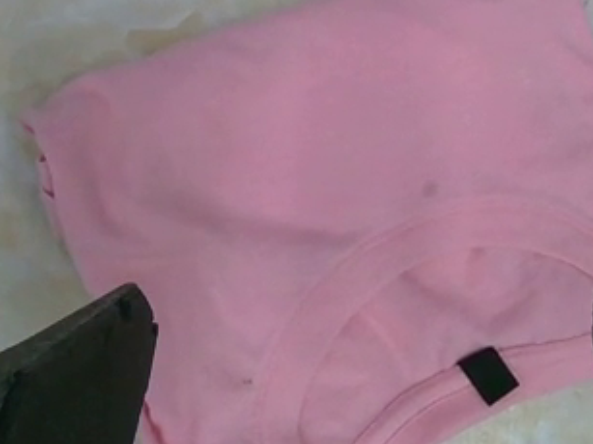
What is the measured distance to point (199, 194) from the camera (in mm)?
284

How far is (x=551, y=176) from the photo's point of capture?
11.96 inches

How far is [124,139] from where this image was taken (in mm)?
283

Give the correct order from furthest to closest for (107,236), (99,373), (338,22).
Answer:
(338,22)
(107,236)
(99,373)

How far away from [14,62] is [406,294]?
0.17 metres

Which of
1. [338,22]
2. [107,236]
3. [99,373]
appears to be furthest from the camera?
[338,22]

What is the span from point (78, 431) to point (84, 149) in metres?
0.18

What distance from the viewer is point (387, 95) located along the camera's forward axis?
0.30 m

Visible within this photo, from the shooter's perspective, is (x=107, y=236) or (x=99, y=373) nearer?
(x=99, y=373)

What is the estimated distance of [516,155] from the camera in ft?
0.98

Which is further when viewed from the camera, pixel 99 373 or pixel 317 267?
pixel 317 267

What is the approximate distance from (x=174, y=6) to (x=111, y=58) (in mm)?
33

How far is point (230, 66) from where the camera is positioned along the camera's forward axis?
29.7 centimetres

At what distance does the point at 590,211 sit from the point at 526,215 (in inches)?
1.24

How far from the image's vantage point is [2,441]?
95mm

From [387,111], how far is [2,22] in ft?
0.49

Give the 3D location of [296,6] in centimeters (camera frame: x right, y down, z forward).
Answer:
(0.0, -8.6, 30.2)

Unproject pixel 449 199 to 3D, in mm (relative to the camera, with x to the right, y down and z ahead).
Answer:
(60, -9, 293)

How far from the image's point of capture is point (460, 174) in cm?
29.4

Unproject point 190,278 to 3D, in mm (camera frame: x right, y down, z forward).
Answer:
(-38, 21, 283)

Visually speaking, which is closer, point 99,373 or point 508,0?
point 99,373

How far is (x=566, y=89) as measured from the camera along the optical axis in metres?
0.31

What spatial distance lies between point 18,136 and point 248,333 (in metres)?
0.11
